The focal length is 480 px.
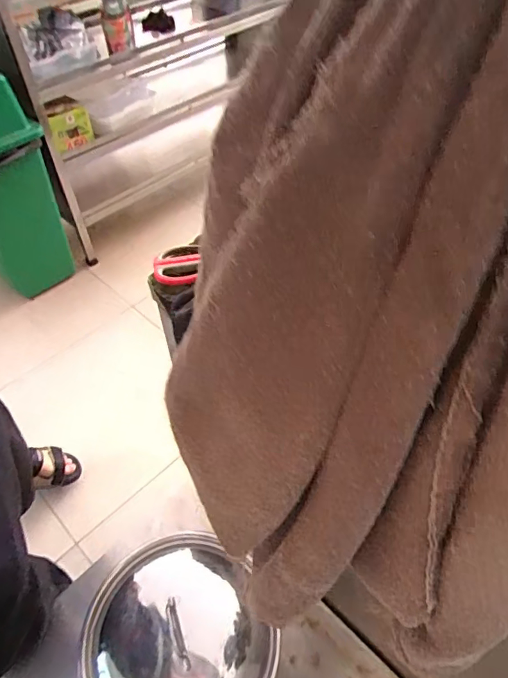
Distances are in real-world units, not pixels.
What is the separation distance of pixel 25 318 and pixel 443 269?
1712mm

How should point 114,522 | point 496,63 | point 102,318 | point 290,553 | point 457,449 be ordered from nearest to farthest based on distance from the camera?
point 496,63
point 457,449
point 290,553
point 114,522
point 102,318

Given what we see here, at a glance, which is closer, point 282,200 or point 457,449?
point 282,200

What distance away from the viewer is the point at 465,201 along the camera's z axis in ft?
0.44

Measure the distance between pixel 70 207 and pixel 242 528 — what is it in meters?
1.70

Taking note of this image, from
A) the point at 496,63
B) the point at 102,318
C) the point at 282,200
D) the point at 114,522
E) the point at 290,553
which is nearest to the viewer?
the point at 496,63

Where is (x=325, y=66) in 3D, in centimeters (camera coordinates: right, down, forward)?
(2.1, -8.0, 14.0)

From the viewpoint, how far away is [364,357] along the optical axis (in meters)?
0.17

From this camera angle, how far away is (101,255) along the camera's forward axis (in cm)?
199.7

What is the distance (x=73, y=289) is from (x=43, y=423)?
58.4 centimetres

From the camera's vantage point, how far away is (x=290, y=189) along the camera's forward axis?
0.16 meters

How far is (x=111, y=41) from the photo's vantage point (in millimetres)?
1613

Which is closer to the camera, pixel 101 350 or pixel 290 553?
pixel 290 553

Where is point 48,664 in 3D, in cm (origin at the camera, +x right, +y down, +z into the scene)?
(-37.7, 59.7, 87.7)

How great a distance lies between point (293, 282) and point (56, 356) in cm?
156.0

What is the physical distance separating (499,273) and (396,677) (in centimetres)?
94.3

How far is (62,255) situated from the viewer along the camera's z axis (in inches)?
69.39

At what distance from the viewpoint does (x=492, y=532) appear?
7.13 inches

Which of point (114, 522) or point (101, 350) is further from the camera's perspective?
point (101, 350)

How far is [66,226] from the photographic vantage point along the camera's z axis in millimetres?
1782

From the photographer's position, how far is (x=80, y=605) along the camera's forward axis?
0.92 m

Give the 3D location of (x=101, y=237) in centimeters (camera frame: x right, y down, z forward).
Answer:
(-63.7, -42.5, 199.6)

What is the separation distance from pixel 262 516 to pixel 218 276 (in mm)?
129
